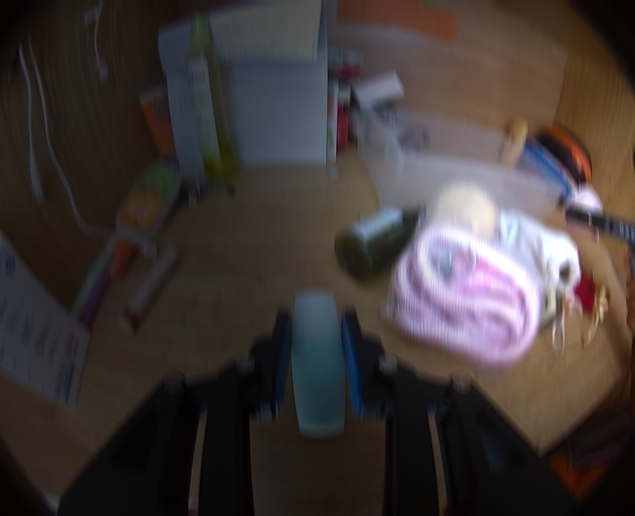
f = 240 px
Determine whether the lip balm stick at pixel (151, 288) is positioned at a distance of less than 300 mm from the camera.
Yes

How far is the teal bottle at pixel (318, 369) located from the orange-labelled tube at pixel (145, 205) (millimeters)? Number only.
235

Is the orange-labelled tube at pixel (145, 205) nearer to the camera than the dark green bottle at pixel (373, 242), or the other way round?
dark green bottle

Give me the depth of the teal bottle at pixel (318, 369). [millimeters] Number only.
97

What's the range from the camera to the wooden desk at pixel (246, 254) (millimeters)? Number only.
204

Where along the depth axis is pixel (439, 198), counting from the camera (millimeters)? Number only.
179

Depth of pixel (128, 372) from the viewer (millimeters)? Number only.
126

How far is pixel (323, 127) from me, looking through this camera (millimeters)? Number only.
279

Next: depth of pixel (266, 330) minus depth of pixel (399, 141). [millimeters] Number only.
-155

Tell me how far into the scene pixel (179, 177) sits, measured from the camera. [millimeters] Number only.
247

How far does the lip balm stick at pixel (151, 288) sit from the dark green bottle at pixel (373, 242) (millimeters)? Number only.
177

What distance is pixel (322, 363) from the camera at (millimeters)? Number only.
98

